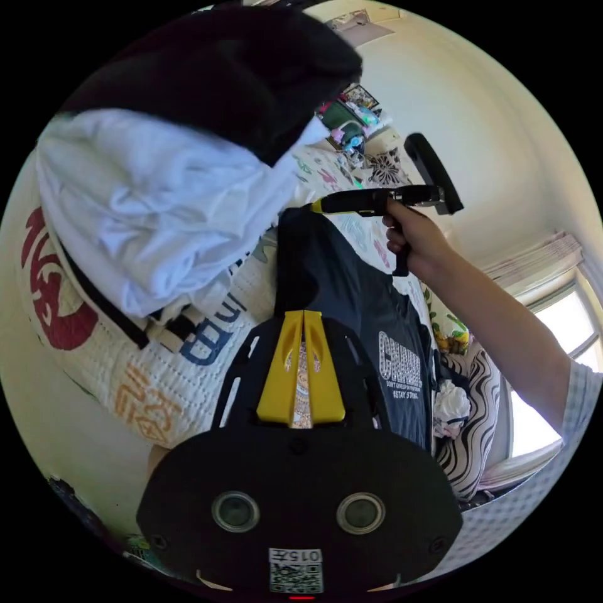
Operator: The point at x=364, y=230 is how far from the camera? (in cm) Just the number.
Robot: 59.6
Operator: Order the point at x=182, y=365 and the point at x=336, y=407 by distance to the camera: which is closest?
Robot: point at x=336, y=407
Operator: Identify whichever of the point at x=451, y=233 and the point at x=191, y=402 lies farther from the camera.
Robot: point at x=451, y=233
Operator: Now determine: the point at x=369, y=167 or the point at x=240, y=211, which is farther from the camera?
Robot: point at x=369, y=167
